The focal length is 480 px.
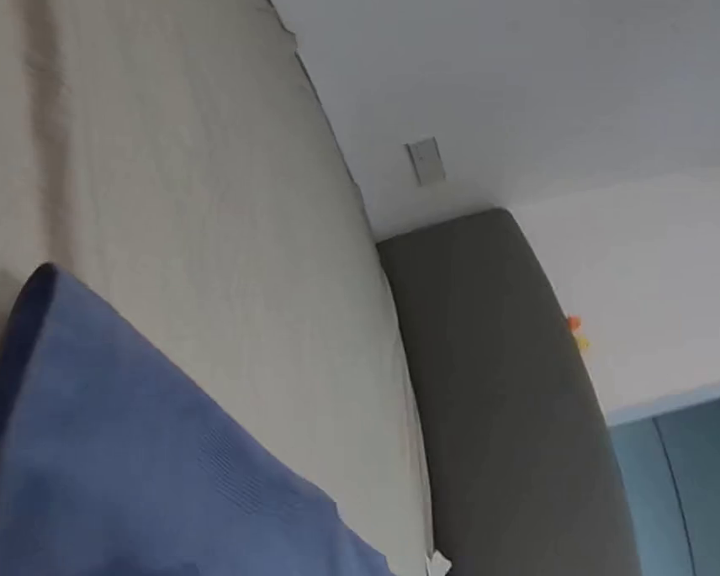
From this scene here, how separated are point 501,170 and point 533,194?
0.594ft

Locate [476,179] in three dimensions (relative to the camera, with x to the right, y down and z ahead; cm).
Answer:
(41.9, -38.5, 168.3)

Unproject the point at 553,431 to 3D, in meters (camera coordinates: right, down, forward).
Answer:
(0.511, 0.333, 1.158)

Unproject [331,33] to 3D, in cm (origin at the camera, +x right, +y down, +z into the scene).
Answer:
(-3.3, -71.5, 125.8)

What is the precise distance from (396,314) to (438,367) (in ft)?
0.67

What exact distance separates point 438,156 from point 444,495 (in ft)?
3.45

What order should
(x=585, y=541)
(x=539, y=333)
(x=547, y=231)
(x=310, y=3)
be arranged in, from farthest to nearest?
(x=547, y=231), (x=539, y=333), (x=310, y=3), (x=585, y=541)

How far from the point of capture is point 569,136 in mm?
1585

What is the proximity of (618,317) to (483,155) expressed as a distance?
0.67 metres

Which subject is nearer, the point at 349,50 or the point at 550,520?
the point at 550,520

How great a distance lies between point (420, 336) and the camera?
145.6 centimetres

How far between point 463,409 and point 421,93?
3.018ft

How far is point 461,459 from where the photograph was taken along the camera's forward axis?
1169 millimetres

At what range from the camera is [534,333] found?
1362 millimetres

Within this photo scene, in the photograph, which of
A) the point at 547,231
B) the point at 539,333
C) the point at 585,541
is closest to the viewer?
the point at 585,541

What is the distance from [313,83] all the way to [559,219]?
97.0cm

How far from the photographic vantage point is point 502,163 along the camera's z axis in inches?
64.78

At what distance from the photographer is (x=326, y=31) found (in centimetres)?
125.2

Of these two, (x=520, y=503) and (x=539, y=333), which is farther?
(x=539, y=333)

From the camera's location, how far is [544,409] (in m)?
1.21

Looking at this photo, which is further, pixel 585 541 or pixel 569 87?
pixel 569 87

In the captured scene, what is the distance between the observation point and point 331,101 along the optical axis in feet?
4.62

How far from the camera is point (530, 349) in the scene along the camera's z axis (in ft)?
4.37
